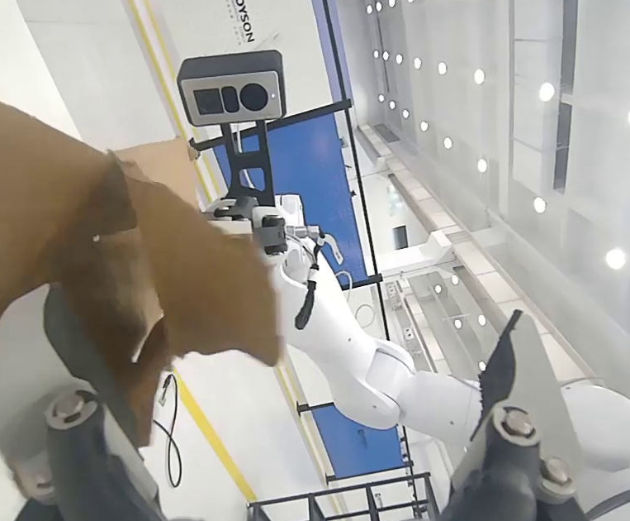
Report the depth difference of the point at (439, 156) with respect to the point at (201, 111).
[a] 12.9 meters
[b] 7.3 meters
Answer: b
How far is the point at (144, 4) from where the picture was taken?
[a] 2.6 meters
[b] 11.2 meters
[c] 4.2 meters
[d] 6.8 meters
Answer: a
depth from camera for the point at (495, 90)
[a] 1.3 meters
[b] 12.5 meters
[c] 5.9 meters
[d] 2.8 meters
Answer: c
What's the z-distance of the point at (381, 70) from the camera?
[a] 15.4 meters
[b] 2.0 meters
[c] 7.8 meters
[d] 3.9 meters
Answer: c
